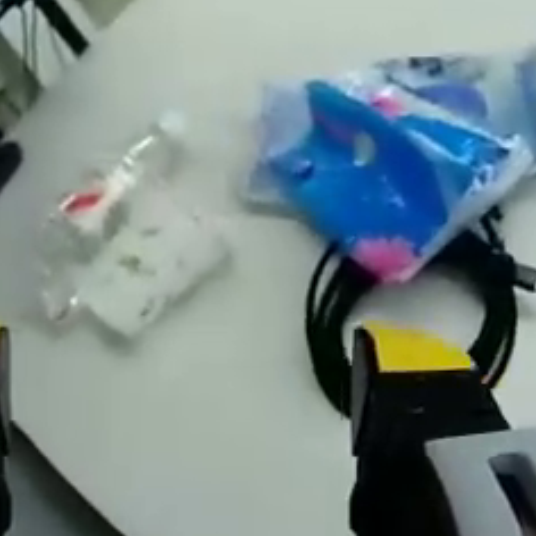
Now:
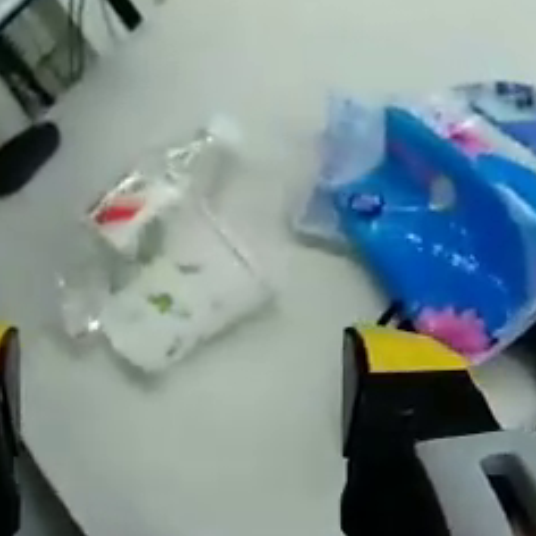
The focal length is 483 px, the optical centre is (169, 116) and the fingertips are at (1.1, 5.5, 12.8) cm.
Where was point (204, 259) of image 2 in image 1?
[164, 221]
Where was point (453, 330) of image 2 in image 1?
[386, 255]
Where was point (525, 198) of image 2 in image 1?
[438, 141]
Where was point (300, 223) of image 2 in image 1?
[246, 193]
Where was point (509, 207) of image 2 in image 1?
[423, 150]
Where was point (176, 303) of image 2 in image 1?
[143, 263]
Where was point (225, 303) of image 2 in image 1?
[188, 260]
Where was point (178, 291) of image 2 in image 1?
[144, 253]
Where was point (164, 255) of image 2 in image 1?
[129, 225]
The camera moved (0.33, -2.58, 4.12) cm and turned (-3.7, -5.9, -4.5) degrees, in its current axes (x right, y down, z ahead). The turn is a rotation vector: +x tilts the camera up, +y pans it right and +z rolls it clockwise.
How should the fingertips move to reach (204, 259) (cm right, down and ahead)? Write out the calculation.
In image 1: (164, 221)
Lens distortion: small
With the camera's turn undone = (164, 221) rotated by (3.7, 5.9, 4.5) degrees = (207, 190)
Shift in y = 190 − 259 = -69 px
Pixels from centre = 190 − 116 = 74 px
Depth = (focal length × move down − pixels from centre × move ahead) / shift = (483 × (-2.58) − 74 × 4.12) / (-69) = (-1246.14 − 304.88) / (-69) = -1551.02 / (-69) = 22.5 cm
Right of the camera ≈ 1.7 cm
Down from the camera ≈ 7.0 cm
Offset = (right, down, depth) − fingertips = (1.7, 7.0, 22.5) − (1.1, 5.5, 12.8) = (0.6, 1.5, 9.7) cm
If I closed now, would that point be between the fingertips? no
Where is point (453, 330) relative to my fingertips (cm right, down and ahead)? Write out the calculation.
In image 1: (386, 255)
Lens distortion: too large to triangulate
Depth ≈ 15.4 cm
Right of the camera ≈ 11.3 cm
Down from the camera ≈ 8.6 cm
Offset = (right, down, depth) − fingertips = (11.3, 8.6, 15.4) − (1.1, 5.5, 12.8) = (10.2, 3.1, 2.6) cm
If I closed now, would that point be between the fingertips? no
